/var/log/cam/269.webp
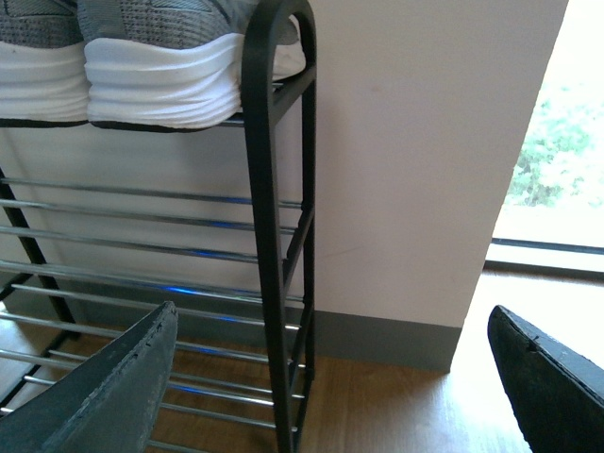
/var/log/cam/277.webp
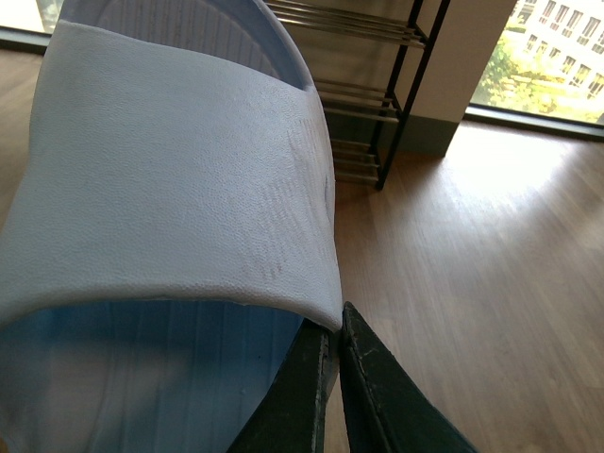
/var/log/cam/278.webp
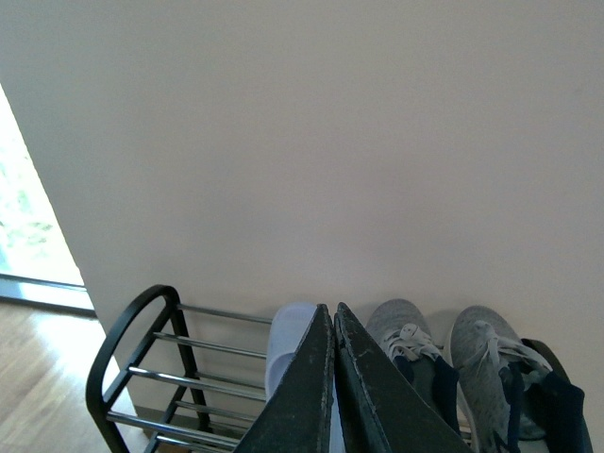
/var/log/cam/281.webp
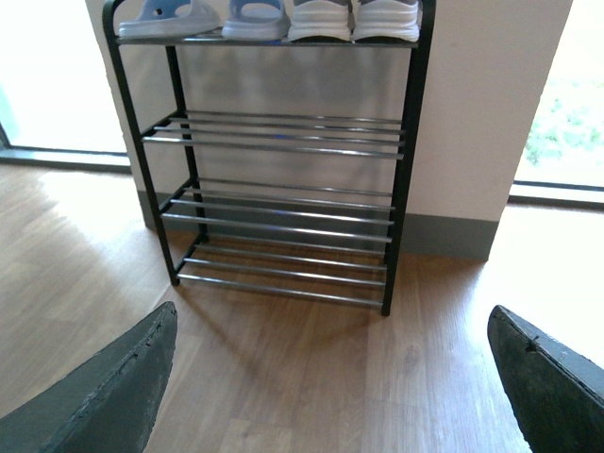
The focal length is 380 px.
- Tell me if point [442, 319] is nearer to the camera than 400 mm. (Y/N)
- N
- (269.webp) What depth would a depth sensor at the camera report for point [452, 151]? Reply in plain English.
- 420 mm.
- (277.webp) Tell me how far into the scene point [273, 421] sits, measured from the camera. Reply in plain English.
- 60 mm or so.
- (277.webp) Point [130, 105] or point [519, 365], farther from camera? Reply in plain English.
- Point [519, 365], it's more distant.
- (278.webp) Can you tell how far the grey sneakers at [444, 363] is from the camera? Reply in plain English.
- That's 342 mm.
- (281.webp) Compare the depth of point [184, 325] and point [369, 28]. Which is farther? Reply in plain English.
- I think point [184, 325].
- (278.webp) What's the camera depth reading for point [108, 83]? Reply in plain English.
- Its depth is about 421 mm.
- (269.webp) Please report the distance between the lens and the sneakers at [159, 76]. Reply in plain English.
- It's roughly 211 mm from the lens.
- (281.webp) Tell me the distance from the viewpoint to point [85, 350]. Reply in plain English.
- About 717 mm from the camera.
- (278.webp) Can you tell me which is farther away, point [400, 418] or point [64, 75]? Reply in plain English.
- Point [64, 75], I'd say.
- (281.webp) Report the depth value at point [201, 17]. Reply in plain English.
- Roughly 583 mm from the viewpoint.
